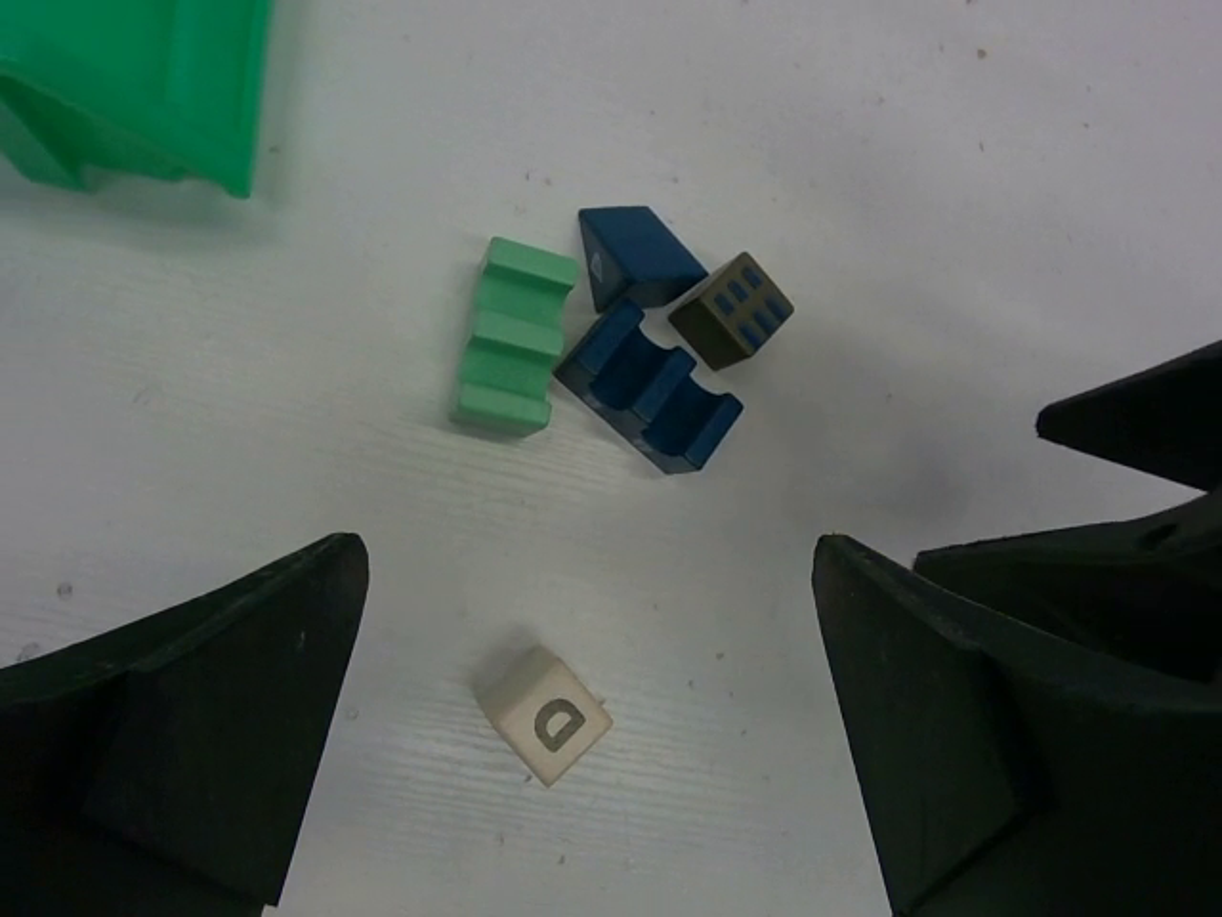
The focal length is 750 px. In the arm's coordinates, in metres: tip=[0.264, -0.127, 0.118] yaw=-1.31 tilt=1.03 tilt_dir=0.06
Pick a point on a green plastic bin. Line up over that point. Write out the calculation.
Green plastic bin: at (172, 96)
Spot straight below the gripper: (486, 583)
Offset right in the image ≈ -0.098 m
Offset up in the image ≈ 0.132 m
Image right, in the arm's axes = (cos(yaw), sin(yaw)) = (cos(-1.31), sin(-1.31)) = (0.258, -0.966)
Image up, in the arm's axes = (-sin(yaw), cos(yaw)) = (0.966, 0.258)
Move = offset right · image right + offset up · image up = -0.098 · (0.258, -0.966) + 0.132 · (0.966, 0.258) = (0.102, 0.129) m
New position = tip + move = (0.264, -0.127) + (0.102, 0.129) = (0.366, 0.002) m
Length of the move = √(0.102² + 0.129²) = 0.164 m
Already lined up (within 0.02 m)? 0.164 ≥ 0.02, so no
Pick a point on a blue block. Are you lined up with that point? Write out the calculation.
Blue block: at (631, 381)
Spot straight below the gripper: (486, 583)
Offset right in the image ≈ 0.046 m
Offset up in the image ≈ 0.072 m
Image right, in the arm's axes = (cos(yaw), sin(yaw)) = (cos(-1.31), sin(-1.31)) = (0.258, -0.966)
Image up, in the arm's axes = (-sin(yaw), cos(yaw)) = (0.966, 0.258)
Move = offset right · image right + offset up · image up = 0.046 · (0.258, -0.966) + 0.072 · (0.966, 0.258) = (0.081, -0.026) m
New position = tip + move = (0.264, -0.127) + (0.081, -0.026) = (0.345, -0.153) m
Length of the move = √(0.081² + (-0.026)²) = 0.085 m
Lined up (within 0.02 m)? 0.085 ≥ 0.02, so no
